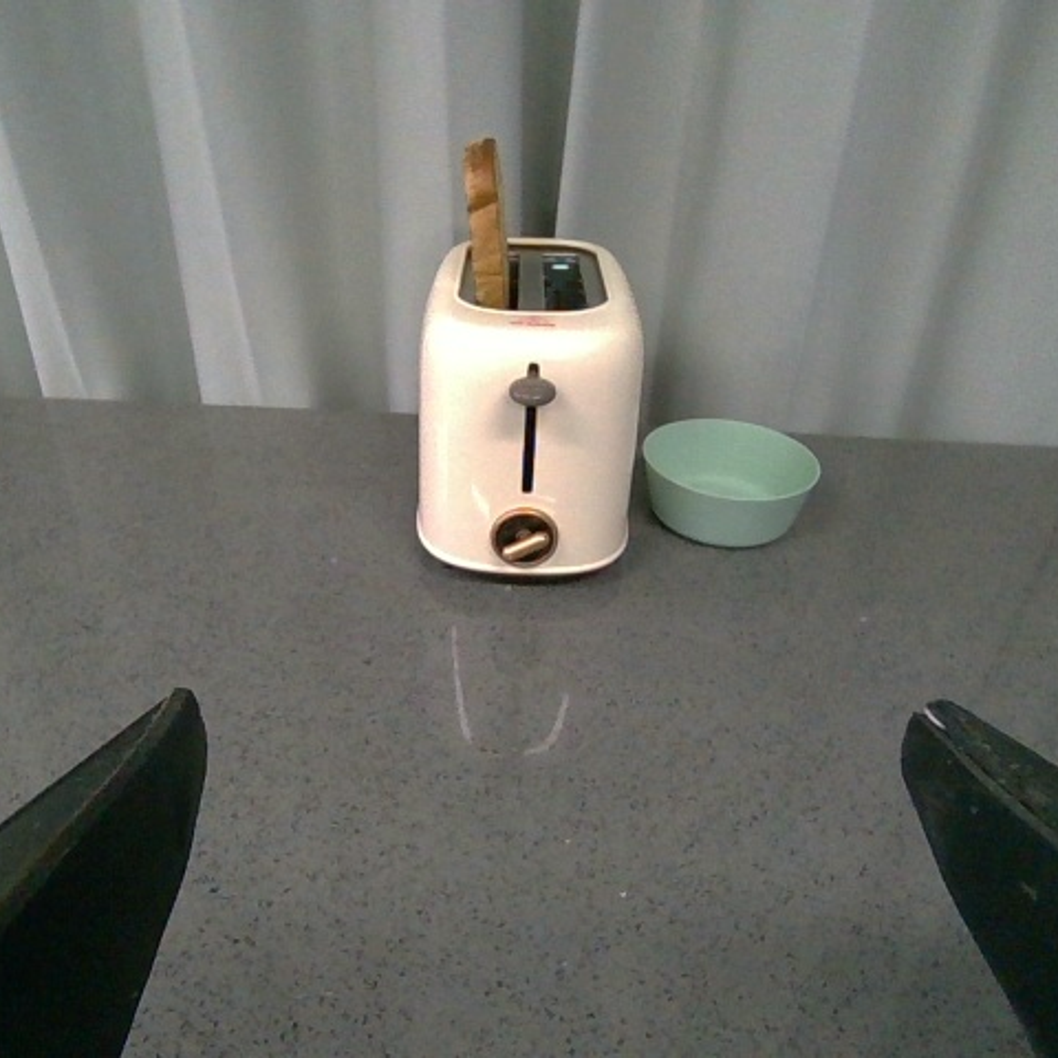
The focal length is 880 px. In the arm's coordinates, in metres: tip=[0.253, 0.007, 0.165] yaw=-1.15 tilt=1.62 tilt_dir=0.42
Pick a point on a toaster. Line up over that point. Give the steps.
Toaster: pixel (530, 384)
Spot straight below the gripper: below the image
Error right in the image ≈ 0.027 m
Error up in the image ≈ 0.365 m
Image right, in the arm's axes = (cos(yaw), sin(yaw)) = (cos(-1.15), sin(-1.15)) = (0.408, -0.913)
Image up, in the arm's axes = (-sin(yaw), cos(yaw)) = (0.913, 0.408)
Move = error right * image right + error up * image up = 0.027 * (0.408, -0.913) + 0.365 * (0.913, 0.408) = (0.344, 0.124) m
Target = tip + move = (0.253, 0.007) + (0.344, 0.124) = (0.597, 0.131) m
Length of the move = sqrt(0.344^2 + 0.124^2) = 0.366 m
Lined up to begin with (within 0.02 m)? 0.366 >= 0.02, so no
